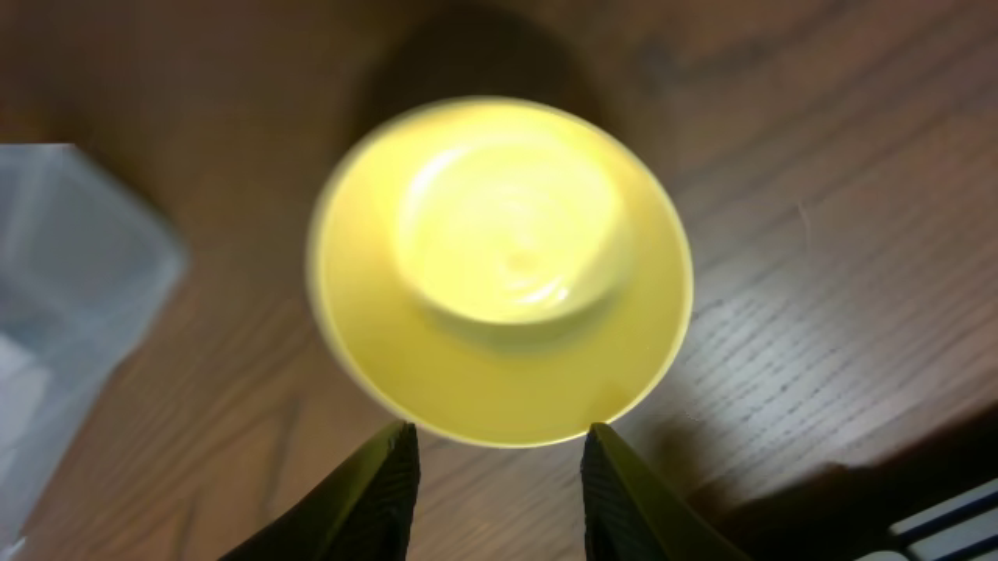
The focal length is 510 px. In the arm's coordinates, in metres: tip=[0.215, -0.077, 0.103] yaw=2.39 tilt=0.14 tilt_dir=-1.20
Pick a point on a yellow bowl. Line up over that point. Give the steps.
Yellow bowl: pixel (499, 265)
Spot straight below the gripper: (531, 264)
Error right in the picture ≈ -0.013 m
Error up in the picture ≈ -0.001 m
Picture right, in the arm's axes = (cos(yaw), sin(yaw)) = (cos(2.39), sin(2.39)) = (-0.731, 0.683)
Picture up, in the arm's axes = (-sin(yaw), cos(yaw)) = (-0.683, -0.731)
Move = error right × picture right + error up × picture up = -0.013 × (-0.731, 0.683) + (-0.001) × (-0.683, -0.731) = (0.010, -0.008) m
Target = tip + move = (0.215, -0.077) + (0.010, -0.008) = (0.225, -0.085) m
Distance to move = √(0.010² + (-0.008)²) = 0.013 m
Already lined up (within 0.02 m)? 0.013 < 0.02, so yes
